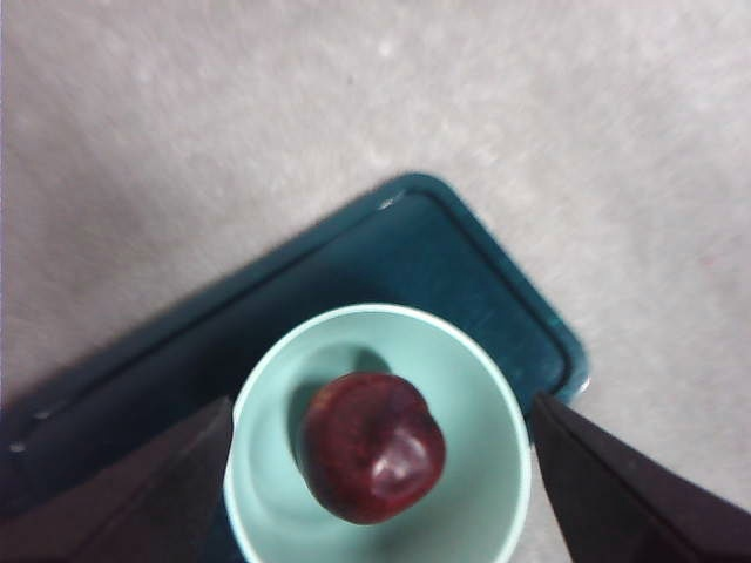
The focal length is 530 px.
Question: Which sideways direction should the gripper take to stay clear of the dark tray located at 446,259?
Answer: left

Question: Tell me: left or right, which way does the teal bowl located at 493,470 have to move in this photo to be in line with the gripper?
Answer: left

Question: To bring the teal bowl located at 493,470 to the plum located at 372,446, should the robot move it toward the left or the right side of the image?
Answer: left

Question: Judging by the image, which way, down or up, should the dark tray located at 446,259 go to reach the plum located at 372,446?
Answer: down

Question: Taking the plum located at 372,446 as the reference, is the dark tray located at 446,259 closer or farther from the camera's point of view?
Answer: farther

